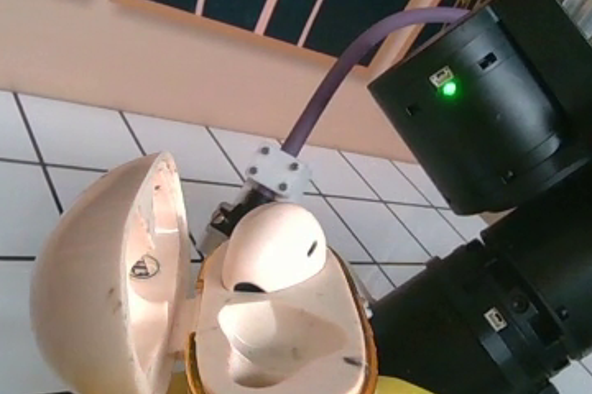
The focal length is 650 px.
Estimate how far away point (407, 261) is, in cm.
65.2
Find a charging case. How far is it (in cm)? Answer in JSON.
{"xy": [283, 358], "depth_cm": 8.0}
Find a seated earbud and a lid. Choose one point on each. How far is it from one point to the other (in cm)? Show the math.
Seated earbud: pixel (275, 251), depth ≈ 8.7 cm
Lid: pixel (111, 276), depth ≈ 7.7 cm
Offset across the image ≈ 2.0 cm
Depth offset = 8.7 - 7.7 = 1.0 cm
Total distance = sqrt(offset across the image^2 + depth offset^2) = sqrt(2.0^2 + 1.0^2) = 2.2 cm
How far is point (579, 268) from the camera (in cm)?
21.4
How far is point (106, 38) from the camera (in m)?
0.558
